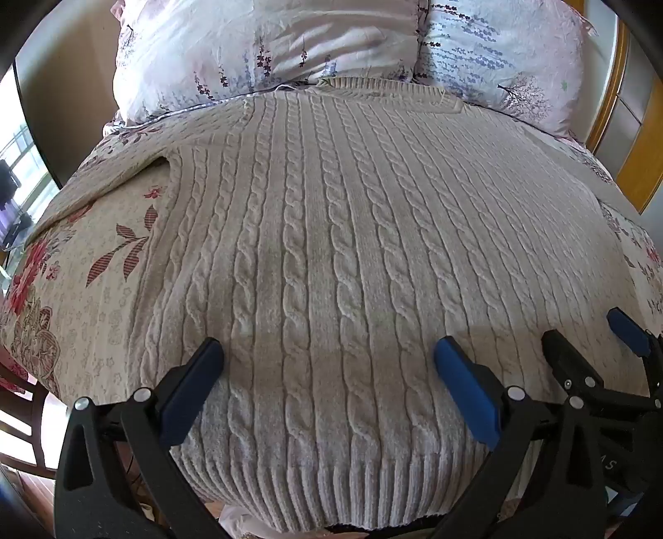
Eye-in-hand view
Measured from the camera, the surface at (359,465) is 3 inches away.
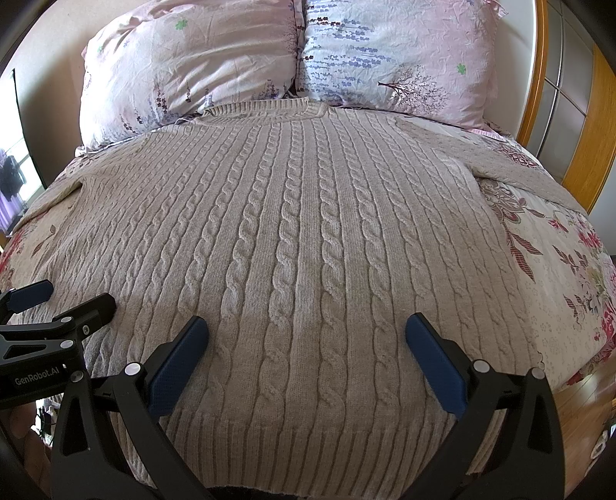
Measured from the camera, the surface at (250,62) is 12 inches away.
